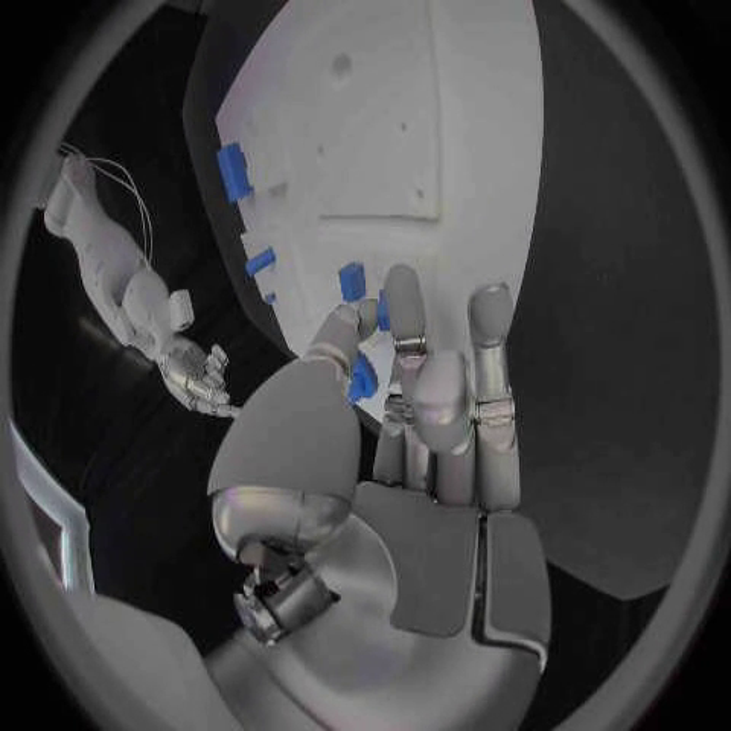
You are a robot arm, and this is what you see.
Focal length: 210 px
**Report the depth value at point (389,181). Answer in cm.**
Around 11.0cm.

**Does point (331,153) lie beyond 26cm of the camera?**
No.

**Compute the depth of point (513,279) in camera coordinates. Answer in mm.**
Around 100mm.

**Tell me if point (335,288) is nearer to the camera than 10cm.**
No.

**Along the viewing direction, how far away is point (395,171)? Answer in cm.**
Around 10.4cm.

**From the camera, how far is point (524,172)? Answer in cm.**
Around 6.8cm.

